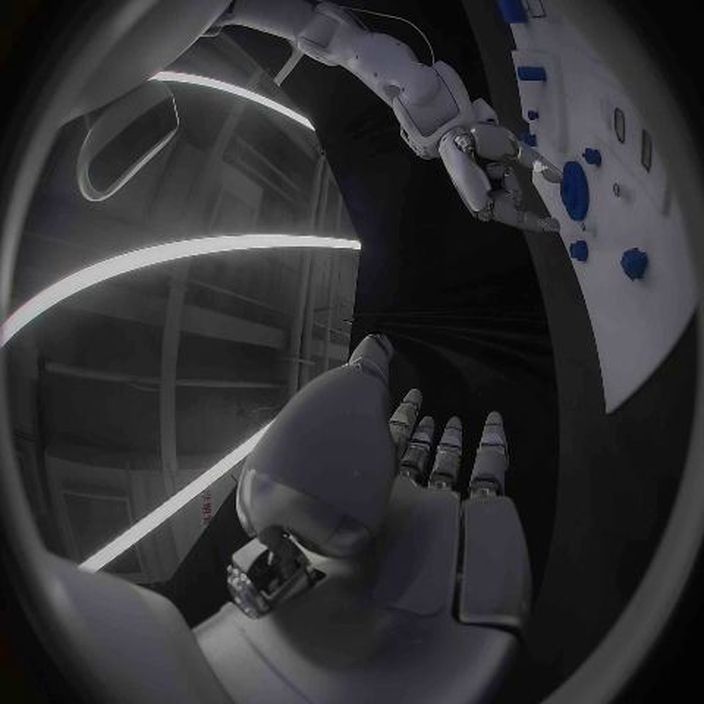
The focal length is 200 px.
Operator: Tell me the distance between the camera and point x=229, y=426. Measure in centimeters. Return JSON.
Robot: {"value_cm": 216}
Operator: How much larger is the depth of point x=191, y=216 than that of point x=437, y=343 in centimeters? Return JSON.
Robot: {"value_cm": 49}
Operator: How far away does point x=247, y=358 sit from the point where this was shot in centimeters? Return JSON.
Robot: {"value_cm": 230}
Operator: For this image, is point x=228, y=370 less than 100 cm away from the camera? Return JSON.
Robot: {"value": false}
